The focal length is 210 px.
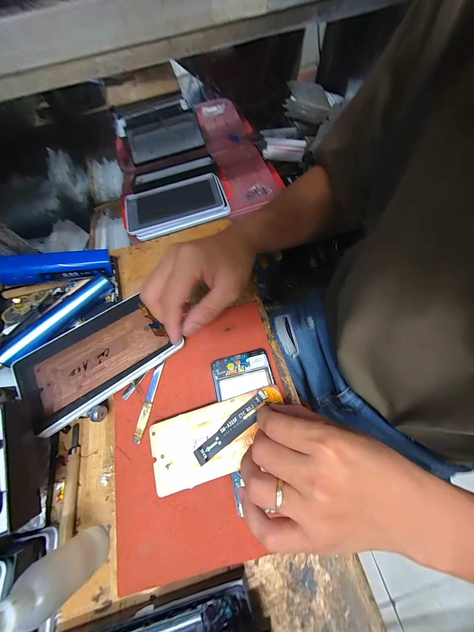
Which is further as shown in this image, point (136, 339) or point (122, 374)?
point (136, 339)

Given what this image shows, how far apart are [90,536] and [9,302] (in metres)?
0.33

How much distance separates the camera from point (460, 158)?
177 millimetres

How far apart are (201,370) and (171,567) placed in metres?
0.18

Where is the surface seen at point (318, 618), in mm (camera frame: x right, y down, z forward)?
(70, 259, 184)

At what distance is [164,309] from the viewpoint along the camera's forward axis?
192mm

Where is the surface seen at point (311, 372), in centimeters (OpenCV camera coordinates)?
(14.7, 11.1, 42.6)

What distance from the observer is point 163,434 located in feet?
0.78

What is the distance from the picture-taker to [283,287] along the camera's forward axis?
0.90 metres

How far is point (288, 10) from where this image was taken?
0.19m

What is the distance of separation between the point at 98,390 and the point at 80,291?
14.3 centimetres

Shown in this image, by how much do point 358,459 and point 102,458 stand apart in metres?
0.26

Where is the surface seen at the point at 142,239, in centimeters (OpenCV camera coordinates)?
(-17.5, -14.2, 39.8)

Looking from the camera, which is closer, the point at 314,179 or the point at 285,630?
the point at 285,630

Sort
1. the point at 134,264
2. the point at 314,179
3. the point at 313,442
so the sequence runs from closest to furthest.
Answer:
1. the point at 313,442
2. the point at 314,179
3. the point at 134,264

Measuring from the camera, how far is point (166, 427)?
0.786ft

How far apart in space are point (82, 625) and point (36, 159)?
0.86 meters

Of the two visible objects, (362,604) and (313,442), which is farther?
(362,604)

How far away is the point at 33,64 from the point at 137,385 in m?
0.31

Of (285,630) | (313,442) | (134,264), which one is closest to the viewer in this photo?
(313,442)

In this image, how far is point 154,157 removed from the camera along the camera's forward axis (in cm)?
47.5

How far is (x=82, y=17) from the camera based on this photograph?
0.536 feet

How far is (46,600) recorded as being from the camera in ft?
0.52
